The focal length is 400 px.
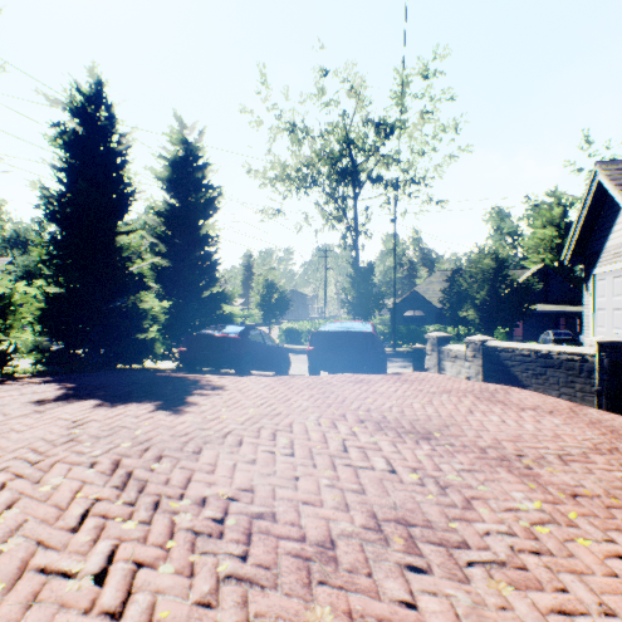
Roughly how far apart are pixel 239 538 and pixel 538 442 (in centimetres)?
374

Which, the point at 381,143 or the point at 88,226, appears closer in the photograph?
the point at 88,226

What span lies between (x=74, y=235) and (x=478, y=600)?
15294 millimetres

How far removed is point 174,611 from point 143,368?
1412 centimetres

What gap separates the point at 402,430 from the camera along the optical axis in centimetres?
496

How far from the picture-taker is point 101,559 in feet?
8.21

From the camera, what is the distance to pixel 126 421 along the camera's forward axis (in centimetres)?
530

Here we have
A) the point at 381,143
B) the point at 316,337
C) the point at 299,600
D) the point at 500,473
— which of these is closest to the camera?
the point at 299,600

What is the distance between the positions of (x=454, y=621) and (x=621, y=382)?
19.4 ft

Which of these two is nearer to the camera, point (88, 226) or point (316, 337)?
point (316, 337)

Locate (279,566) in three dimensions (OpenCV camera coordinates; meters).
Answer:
(-0.19, 1.57, 2.47)

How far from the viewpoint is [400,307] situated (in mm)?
42449

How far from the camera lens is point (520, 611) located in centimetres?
214

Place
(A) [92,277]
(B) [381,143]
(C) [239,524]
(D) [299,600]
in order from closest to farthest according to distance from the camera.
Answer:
1. (D) [299,600]
2. (C) [239,524]
3. (A) [92,277]
4. (B) [381,143]

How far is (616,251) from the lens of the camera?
10.9m

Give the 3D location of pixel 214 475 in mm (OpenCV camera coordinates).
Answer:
(-872, 1493, 3661)

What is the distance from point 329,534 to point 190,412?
3.48 m

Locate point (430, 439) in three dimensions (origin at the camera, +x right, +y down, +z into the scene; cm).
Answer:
(141, 151, 469)

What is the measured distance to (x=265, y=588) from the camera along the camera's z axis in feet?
7.49

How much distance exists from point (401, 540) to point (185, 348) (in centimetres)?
1014

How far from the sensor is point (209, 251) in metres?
20.6

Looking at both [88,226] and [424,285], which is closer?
[88,226]

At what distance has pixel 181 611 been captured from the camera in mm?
2113
